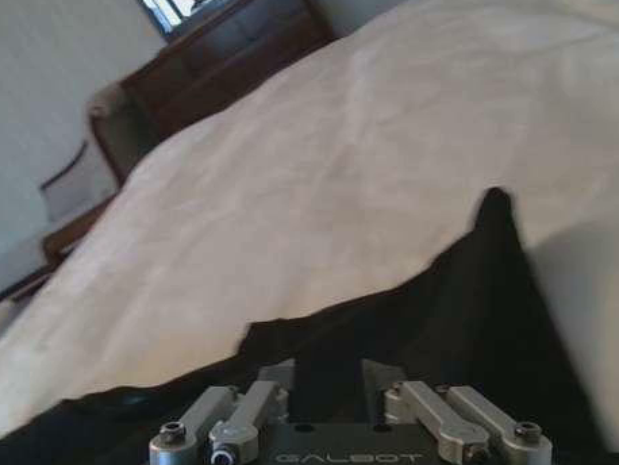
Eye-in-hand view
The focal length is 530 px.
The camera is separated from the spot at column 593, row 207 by 30.1 centimeters.
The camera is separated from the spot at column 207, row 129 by 130.9 centimeters.
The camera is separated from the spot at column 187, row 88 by 299.9 centimeters.
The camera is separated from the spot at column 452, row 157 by 45.2 centimeters.
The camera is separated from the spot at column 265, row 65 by 292.9 centimeters.
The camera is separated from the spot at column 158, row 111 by 306.1 centimeters.
